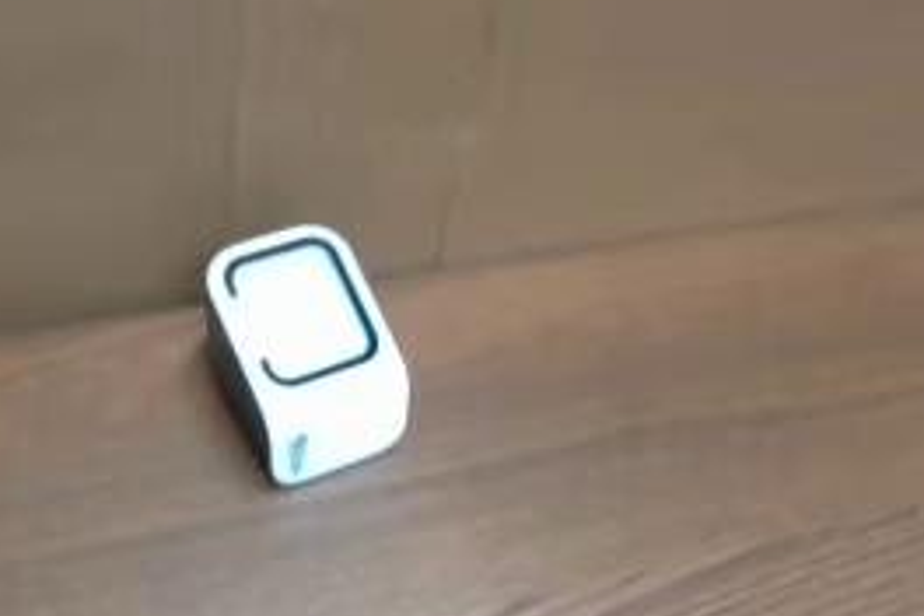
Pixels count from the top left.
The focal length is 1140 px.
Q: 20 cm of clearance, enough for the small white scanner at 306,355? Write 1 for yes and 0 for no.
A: 1
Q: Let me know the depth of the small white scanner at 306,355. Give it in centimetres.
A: 63.8 cm
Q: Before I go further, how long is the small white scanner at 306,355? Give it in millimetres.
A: 139 mm
